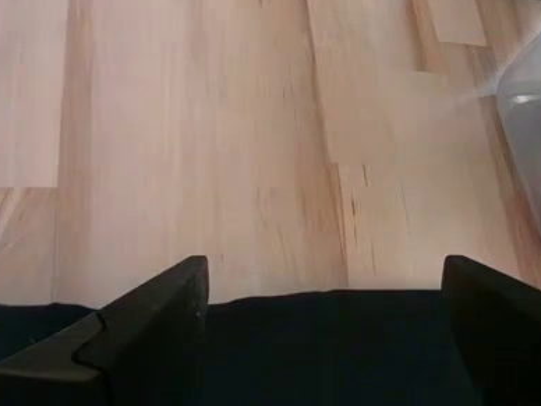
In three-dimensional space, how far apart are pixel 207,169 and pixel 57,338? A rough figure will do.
7 inches
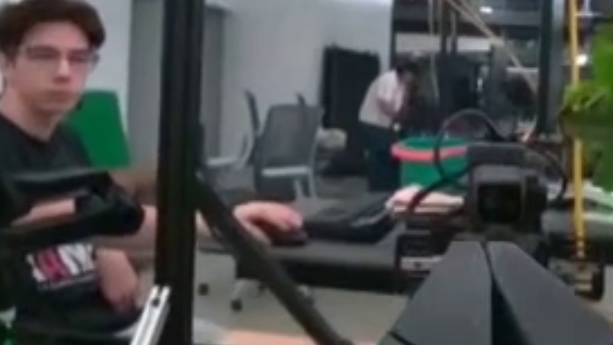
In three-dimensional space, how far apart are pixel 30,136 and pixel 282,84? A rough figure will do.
138 inches
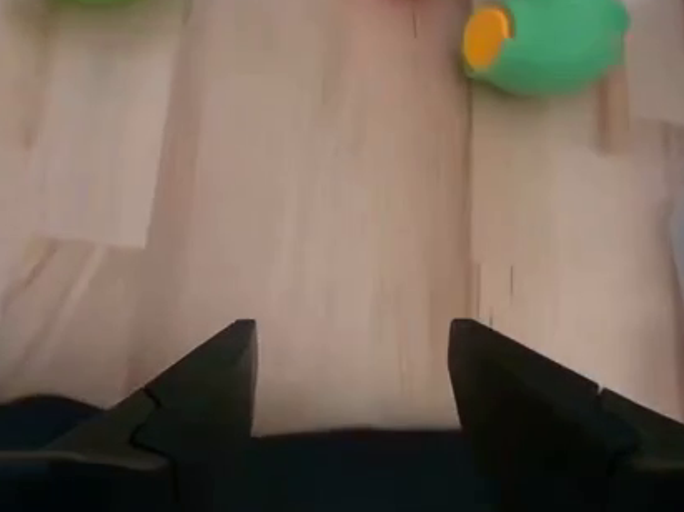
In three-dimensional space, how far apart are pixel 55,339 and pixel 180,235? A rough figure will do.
2 inches
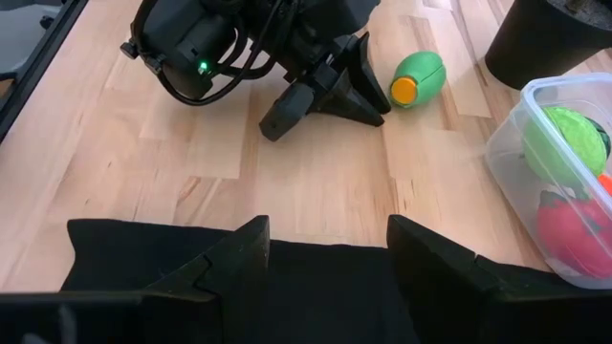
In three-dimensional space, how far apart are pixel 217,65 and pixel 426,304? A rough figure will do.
9 inches
